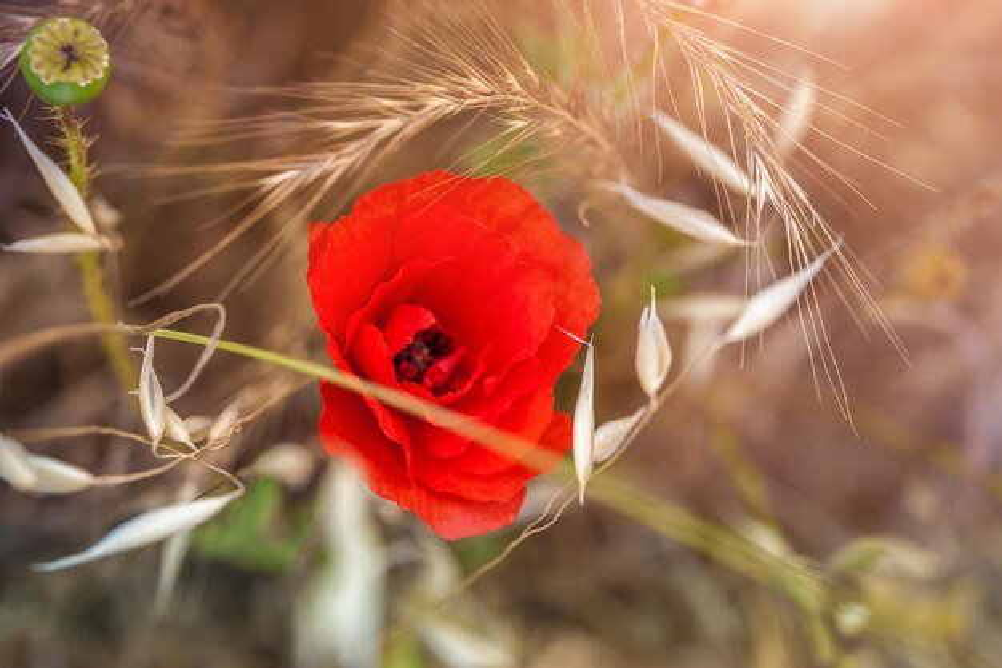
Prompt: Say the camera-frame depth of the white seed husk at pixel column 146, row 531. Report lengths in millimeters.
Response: 210 mm.

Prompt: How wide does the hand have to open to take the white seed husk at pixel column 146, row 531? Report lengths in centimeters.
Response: 0.4 cm.

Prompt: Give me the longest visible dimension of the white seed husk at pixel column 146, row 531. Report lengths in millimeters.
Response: 29 mm.

